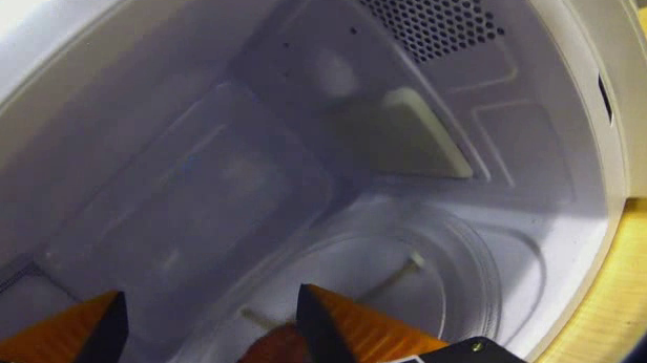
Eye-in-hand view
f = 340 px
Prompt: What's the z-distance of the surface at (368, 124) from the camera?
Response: 241 mm.

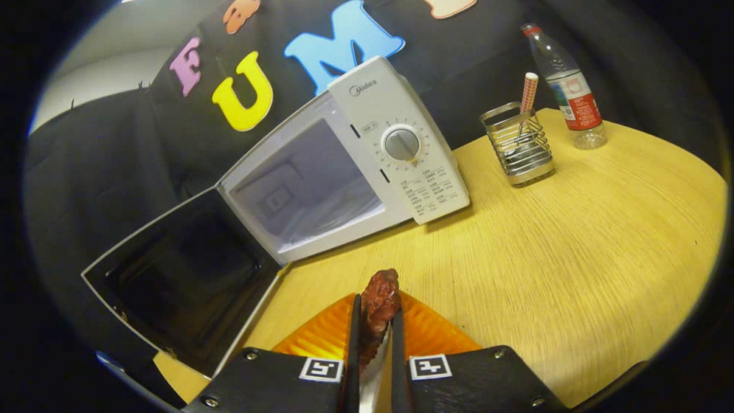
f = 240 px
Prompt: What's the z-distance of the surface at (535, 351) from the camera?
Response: 100 mm.

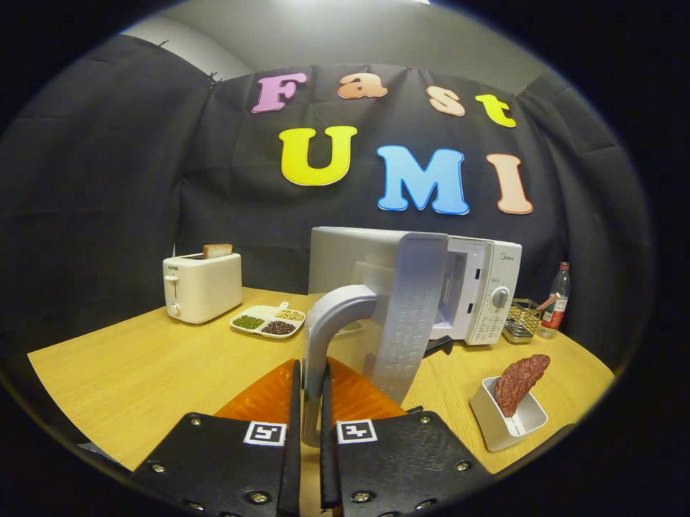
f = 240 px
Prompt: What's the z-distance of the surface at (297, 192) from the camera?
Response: 848 mm.

